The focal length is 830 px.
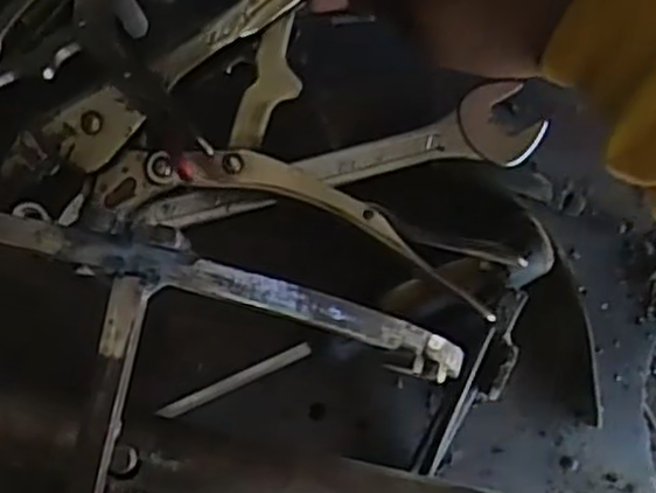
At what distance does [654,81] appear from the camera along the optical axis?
263mm

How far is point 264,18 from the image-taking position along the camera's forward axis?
0.342 meters

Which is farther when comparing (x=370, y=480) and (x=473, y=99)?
(x=473, y=99)

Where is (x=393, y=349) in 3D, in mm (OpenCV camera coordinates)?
(22, 35, 279)

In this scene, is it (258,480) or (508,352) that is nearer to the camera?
(258,480)

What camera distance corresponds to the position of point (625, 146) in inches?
10.89

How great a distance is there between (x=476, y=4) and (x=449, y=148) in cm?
8.2

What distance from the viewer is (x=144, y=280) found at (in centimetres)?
24.6

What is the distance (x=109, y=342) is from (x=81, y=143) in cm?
13.6

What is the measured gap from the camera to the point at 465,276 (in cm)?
34.5

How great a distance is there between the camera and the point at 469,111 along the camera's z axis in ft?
1.210

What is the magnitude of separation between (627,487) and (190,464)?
0.193 m

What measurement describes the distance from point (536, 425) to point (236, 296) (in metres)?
0.180

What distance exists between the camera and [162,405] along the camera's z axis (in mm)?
355

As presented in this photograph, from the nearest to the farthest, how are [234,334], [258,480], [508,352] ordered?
[258,480], [508,352], [234,334]

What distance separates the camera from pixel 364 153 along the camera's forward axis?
0.367 m

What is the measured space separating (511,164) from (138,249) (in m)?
0.188

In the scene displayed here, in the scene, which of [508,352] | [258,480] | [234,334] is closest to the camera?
[258,480]

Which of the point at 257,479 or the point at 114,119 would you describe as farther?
the point at 114,119

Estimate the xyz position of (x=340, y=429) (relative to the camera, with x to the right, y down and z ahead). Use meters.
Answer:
(0.005, 0.081, 0.365)

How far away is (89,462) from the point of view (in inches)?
9.71

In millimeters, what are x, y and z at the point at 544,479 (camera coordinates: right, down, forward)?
(94, 102, 365)

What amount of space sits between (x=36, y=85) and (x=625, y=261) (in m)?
0.269
